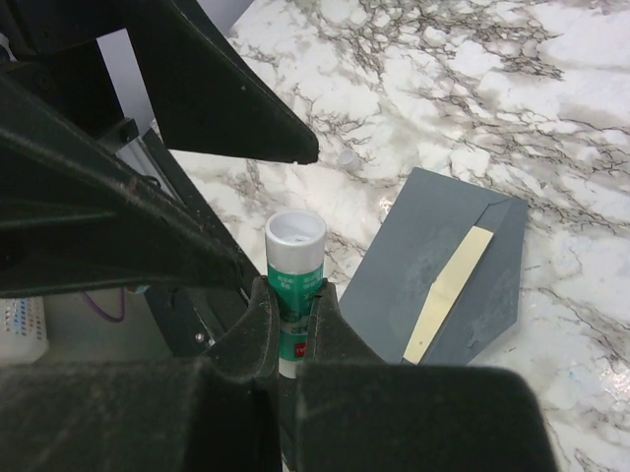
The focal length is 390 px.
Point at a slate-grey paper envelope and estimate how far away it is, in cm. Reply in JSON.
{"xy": [413, 261], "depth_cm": 39.6}
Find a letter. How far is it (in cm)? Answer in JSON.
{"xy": [451, 287], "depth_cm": 36.8}
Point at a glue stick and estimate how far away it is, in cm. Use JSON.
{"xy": [294, 246], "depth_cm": 11.6}
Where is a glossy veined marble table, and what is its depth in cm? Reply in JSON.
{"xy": [551, 88], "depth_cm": 38.9}
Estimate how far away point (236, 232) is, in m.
0.529
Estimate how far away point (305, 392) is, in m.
0.033
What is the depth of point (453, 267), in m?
0.373
